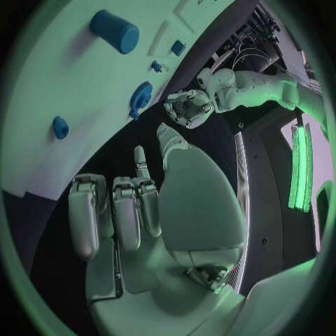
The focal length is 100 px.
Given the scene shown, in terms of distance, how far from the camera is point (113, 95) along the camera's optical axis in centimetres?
11.6

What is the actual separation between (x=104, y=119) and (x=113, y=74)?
74mm

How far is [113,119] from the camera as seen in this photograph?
16.6cm

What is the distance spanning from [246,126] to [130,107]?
2901mm

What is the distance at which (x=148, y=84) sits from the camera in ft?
0.557

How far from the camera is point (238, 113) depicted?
1860 mm

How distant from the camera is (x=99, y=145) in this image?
0.594ft

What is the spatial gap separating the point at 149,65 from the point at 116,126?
0.435ft

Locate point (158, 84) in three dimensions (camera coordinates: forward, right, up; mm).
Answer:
(226, -20, 189)

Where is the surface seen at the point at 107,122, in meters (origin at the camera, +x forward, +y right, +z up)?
(0.154, -0.112, 0.071)

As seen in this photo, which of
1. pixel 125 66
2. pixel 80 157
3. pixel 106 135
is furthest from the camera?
pixel 106 135

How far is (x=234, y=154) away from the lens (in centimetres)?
171.5

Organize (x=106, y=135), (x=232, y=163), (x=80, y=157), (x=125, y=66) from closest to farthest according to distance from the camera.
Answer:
1. (x=125, y=66)
2. (x=80, y=157)
3. (x=106, y=135)
4. (x=232, y=163)

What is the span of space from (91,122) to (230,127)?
2770mm

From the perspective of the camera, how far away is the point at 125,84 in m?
0.122

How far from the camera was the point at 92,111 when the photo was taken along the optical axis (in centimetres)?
9.8

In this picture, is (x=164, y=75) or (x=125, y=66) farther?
(x=164, y=75)

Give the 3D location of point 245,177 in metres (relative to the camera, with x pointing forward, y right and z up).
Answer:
(1.373, 1.475, -0.142)

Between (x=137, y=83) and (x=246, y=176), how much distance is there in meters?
1.995

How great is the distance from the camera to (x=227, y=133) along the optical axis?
5.970ft

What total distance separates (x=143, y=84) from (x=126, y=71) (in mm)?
69

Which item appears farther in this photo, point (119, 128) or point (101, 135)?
point (119, 128)
